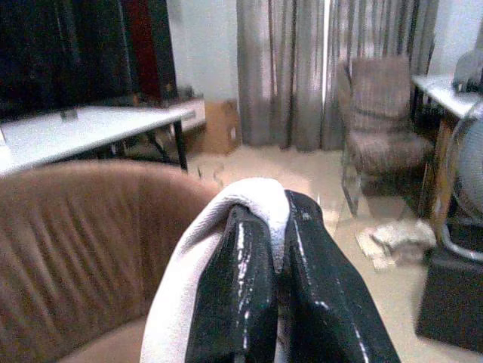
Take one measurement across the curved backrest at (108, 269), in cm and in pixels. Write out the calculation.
True size ≈ 38.0 cm
Endpoints: (108, 162), (108, 330)
Size in pixels = 330 − 162 = 168 px
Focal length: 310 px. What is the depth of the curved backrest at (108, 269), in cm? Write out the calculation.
Distance from the camera = focal length × true size ÷ size in pixels = 310 × 38.0 ÷ 168 = 70.1 cm
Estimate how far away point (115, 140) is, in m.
0.987
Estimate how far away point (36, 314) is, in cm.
59.2
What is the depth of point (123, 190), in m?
0.699
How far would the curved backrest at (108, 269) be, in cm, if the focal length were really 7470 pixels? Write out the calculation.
Distance from the camera = focal length × true size ÷ size in pixels = 7470 × 38.0 ÷ 168 = 1689.6 cm
